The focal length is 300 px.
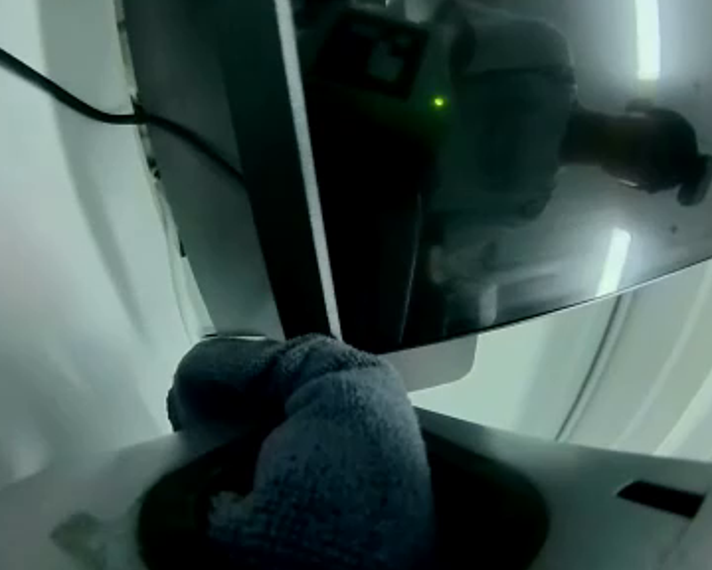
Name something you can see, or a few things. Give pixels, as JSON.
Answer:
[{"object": "monitor", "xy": [523, 92]}]

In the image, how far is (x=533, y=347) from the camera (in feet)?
2.510

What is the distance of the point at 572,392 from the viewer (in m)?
0.965

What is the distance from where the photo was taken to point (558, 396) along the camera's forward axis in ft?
3.114

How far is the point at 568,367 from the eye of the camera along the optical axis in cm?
87.0
